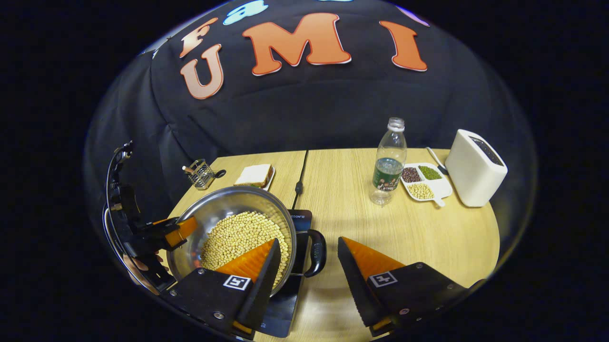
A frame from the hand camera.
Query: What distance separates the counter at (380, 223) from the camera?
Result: approximately 28.3cm
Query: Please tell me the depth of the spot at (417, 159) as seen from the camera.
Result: approximately 42.2cm
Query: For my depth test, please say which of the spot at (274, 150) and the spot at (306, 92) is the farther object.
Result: the spot at (274, 150)
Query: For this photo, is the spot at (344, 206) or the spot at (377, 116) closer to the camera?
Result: the spot at (344, 206)
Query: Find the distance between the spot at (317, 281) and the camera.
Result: approximately 20.6cm
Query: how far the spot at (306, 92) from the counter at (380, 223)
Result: approximately 50.5cm
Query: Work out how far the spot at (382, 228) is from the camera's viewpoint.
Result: approximately 27.2cm
